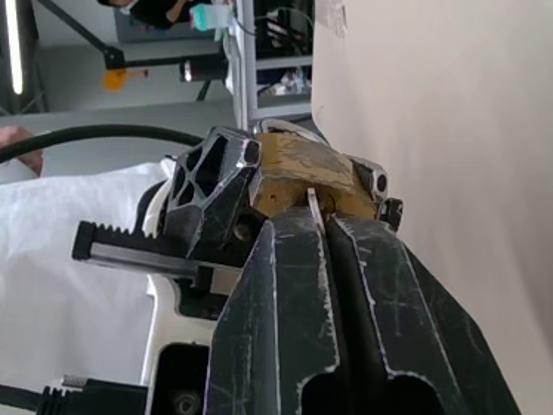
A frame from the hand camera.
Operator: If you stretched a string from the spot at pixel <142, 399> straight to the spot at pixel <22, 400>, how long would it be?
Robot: 1.4 in
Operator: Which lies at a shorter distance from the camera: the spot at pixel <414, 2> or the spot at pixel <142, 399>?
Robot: the spot at pixel <142, 399>
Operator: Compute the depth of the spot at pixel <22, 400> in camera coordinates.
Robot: 7.1 in
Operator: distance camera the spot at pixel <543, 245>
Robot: 8.0 in
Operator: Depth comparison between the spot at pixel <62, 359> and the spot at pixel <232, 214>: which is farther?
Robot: the spot at pixel <62, 359>
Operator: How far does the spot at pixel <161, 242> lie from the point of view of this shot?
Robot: 6.9 in
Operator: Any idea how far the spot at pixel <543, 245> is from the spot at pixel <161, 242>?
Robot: 5.2 in
